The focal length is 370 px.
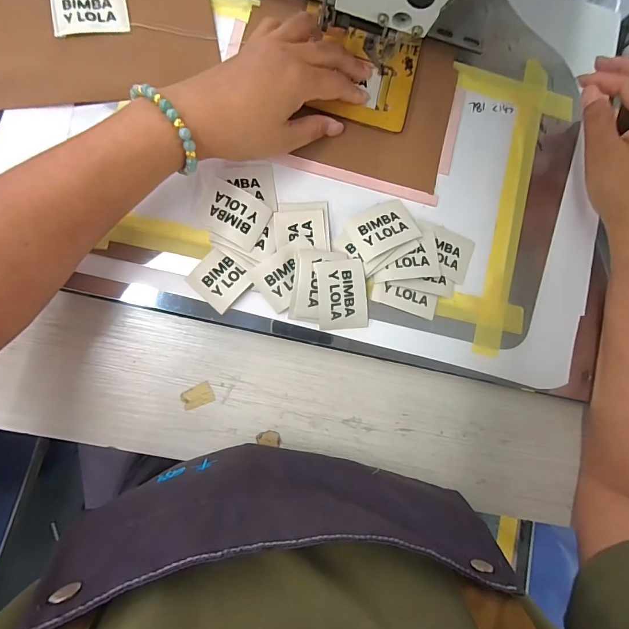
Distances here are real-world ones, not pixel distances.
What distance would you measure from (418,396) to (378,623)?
6.67 inches

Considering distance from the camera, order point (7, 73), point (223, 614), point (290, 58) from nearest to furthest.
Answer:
point (223, 614) < point (290, 58) < point (7, 73)

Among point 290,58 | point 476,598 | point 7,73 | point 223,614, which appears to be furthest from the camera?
point 7,73

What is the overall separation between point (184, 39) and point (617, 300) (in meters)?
0.423

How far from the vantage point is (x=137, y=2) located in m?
0.302

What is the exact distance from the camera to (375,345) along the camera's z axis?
1.025 feet

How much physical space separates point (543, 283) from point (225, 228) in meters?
0.282

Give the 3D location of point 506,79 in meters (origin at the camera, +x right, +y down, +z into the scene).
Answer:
(0.183, -0.224, 0.330)

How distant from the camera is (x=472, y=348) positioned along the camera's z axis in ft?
1.027

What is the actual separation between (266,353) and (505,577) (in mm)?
217

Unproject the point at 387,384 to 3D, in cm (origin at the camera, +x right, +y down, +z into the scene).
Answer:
(6.5, 6.1, 32.6)

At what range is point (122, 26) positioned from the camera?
0.299 meters

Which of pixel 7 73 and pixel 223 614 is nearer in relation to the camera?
pixel 223 614

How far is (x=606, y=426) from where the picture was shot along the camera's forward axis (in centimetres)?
29.4

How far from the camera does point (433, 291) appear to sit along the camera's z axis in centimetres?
30.8

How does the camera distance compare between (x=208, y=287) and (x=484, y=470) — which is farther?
(x=484, y=470)

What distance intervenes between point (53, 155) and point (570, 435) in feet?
1.503

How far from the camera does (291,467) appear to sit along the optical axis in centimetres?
26.0

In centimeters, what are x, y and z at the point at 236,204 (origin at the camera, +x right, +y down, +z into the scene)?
(-6.2, -8.7, 29.0)

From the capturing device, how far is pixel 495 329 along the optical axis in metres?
0.314

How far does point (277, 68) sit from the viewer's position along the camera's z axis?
24.6 centimetres

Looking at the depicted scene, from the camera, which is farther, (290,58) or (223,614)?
(290,58)

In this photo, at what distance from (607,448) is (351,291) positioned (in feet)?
0.797
